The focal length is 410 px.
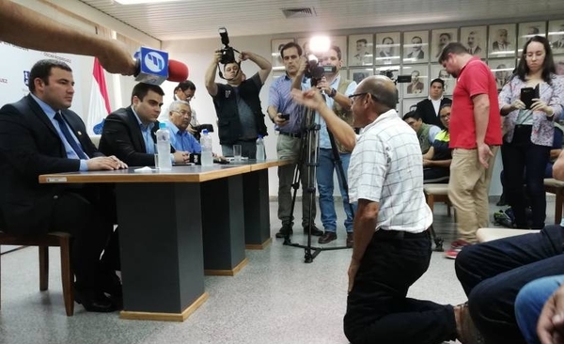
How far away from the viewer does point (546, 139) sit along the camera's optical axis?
286cm

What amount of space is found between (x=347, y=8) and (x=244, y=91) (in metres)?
1.76

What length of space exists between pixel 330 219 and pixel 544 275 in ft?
7.29

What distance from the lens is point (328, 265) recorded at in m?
2.55

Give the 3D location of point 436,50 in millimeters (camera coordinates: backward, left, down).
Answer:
(-5023, -1911, -1504)

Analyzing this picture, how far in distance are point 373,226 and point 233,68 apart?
236 cm

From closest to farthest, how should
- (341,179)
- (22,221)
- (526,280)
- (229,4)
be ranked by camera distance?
1. (526,280)
2. (22,221)
3. (341,179)
4. (229,4)

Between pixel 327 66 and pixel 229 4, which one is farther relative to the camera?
pixel 229 4

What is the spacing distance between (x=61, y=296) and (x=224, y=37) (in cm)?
204

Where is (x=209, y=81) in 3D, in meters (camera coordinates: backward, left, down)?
(-3.26, 0.58, -0.73)

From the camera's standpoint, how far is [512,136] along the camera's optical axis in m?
2.97

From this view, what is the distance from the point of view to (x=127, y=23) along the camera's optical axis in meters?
4.71

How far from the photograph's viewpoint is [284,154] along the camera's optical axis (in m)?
3.34

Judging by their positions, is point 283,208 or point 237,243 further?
point 283,208

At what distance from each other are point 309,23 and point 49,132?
3634 mm

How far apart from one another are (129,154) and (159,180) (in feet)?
2.91

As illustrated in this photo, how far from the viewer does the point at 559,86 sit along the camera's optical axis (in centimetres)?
278

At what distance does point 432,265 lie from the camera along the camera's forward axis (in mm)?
2535

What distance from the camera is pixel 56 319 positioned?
1.86m

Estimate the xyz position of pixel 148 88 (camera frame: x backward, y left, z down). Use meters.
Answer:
(-2.45, 0.81, -0.50)

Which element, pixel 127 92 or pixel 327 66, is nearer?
pixel 327 66

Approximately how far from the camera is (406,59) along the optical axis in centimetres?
510

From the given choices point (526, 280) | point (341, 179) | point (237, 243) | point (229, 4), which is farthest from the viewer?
point (229, 4)
